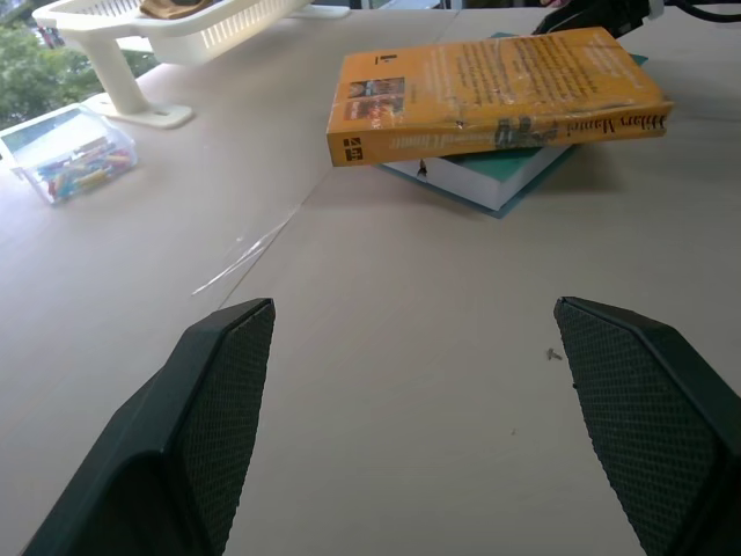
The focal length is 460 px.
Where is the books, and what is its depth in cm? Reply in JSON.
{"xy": [497, 95], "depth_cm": 32.2}
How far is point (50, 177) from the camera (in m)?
0.384
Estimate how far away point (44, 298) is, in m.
0.314
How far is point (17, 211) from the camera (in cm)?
40.2
